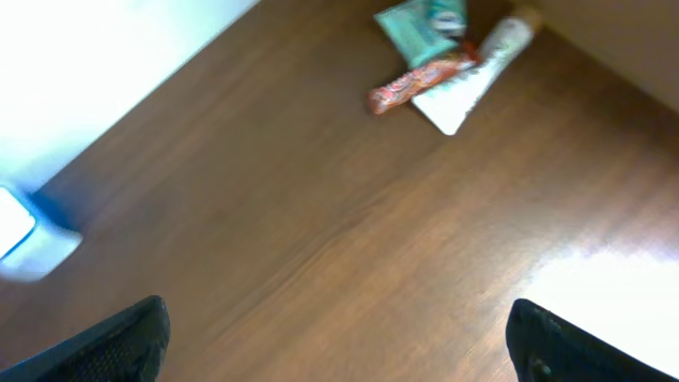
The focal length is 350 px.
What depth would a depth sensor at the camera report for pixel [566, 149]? 19.6 inches, roughly.
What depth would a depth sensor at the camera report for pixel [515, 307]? 3.6 inches, roughly.
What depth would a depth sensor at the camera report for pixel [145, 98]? 24.4 inches, roughly.
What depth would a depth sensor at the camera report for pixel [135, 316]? 3.2 inches, roughly.
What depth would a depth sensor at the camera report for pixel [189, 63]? 24.8 inches, roughly.
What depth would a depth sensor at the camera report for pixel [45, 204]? 23.0 inches, roughly.
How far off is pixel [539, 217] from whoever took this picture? About 18.8 inches.
